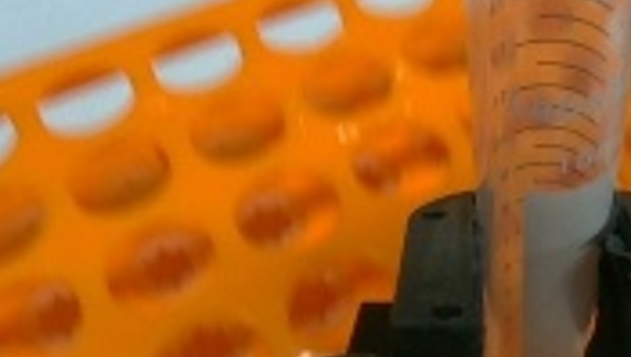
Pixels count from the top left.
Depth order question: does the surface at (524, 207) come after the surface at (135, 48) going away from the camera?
No
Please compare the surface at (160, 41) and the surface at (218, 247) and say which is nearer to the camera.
The surface at (218, 247)
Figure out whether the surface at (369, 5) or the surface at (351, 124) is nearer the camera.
The surface at (351, 124)
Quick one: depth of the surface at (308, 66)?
162 millimeters
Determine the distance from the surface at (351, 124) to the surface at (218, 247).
35 millimeters
